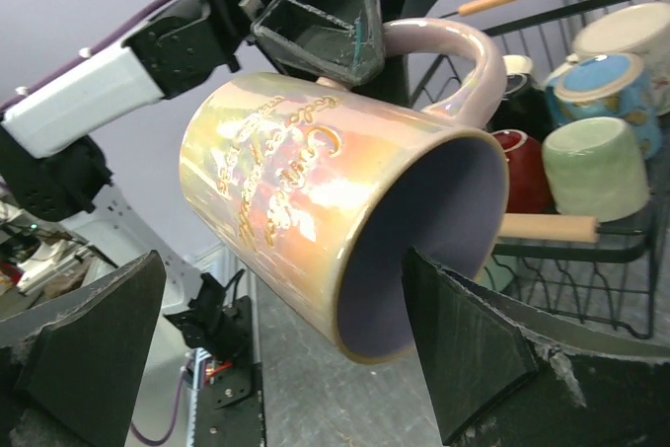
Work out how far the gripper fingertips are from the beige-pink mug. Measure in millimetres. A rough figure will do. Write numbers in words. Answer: Thirty-nine millimetres
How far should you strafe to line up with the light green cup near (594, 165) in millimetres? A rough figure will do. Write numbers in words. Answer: Three hundred sixteen millimetres right
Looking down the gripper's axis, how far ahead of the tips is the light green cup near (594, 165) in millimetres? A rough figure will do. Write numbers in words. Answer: Two hundred twenty-seven millimetres
